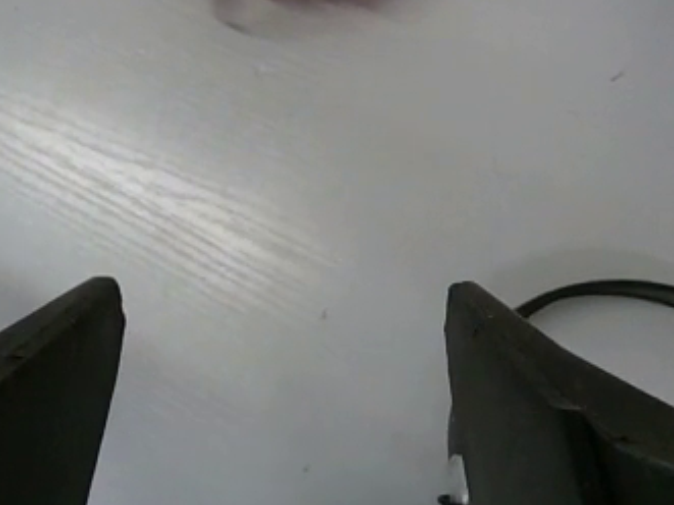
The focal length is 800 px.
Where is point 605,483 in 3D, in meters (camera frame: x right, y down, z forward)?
(0.023, 0.020, 0.072)

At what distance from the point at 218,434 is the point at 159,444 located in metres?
0.025

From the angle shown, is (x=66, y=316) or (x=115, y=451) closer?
(x=66, y=316)

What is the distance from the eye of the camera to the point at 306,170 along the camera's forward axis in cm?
34.0

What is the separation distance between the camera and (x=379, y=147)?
1.118 ft

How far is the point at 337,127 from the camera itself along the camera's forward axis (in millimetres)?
342

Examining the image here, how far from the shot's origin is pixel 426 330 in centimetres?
33.2

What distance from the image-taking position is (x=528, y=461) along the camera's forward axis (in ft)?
0.306

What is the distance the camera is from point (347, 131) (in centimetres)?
34.2

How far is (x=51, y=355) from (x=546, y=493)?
0.066 meters

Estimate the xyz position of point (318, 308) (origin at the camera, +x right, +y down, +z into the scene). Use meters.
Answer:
(-0.008, 0.023, 0.334)

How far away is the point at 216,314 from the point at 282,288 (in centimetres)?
2.9

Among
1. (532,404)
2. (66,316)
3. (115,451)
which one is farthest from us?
(115,451)

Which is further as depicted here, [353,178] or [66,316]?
[353,178]

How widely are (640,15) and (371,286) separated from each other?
0.546 feet

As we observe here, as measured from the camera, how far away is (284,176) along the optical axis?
1.117ft

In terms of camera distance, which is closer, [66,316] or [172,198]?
[66,316]

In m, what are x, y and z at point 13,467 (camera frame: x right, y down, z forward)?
(-0.039, 0.026, 0.097)

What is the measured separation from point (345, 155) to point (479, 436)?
0.756 feet

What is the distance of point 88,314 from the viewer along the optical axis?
0.125m

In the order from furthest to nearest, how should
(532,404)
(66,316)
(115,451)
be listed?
(115,451), (66,316), (532,404)

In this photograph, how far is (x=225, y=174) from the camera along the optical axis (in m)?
0.341

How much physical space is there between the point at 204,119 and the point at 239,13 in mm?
51
